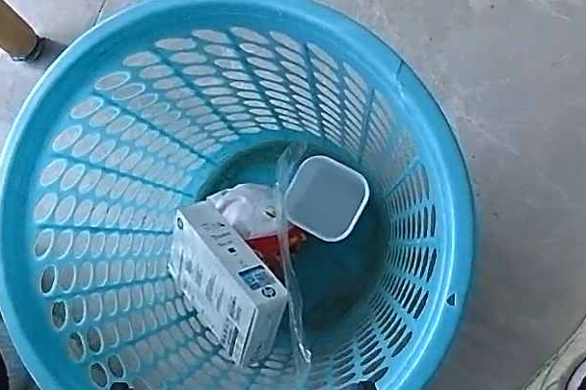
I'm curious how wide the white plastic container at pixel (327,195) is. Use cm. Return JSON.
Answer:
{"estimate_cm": 6.3}
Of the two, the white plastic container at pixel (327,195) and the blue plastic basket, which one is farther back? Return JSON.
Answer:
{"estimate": "white plastic container"}
